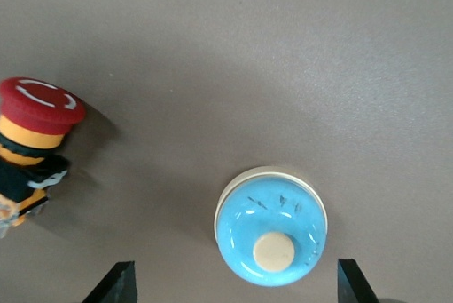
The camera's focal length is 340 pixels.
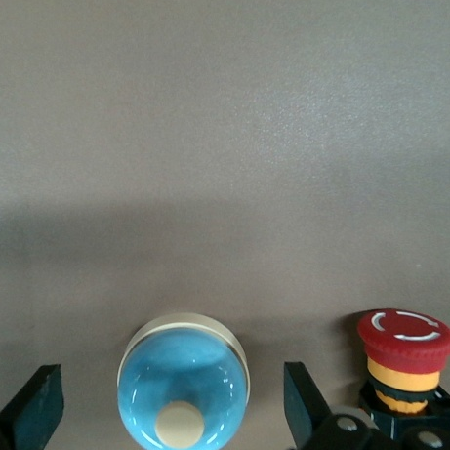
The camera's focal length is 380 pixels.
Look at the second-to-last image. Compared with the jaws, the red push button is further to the left in the image.
